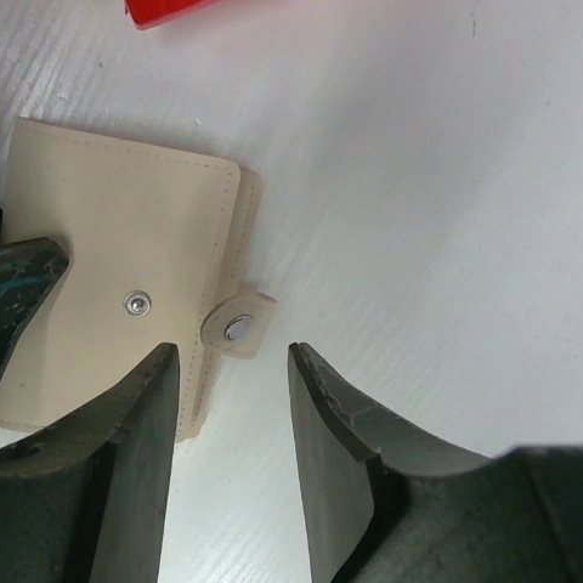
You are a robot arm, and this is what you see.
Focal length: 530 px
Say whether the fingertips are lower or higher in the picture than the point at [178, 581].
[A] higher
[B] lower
[A]
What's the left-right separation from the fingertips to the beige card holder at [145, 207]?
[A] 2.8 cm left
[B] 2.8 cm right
[A]
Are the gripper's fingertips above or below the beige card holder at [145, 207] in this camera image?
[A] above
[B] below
[B]
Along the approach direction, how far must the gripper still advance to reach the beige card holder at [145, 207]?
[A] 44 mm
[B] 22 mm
[A]
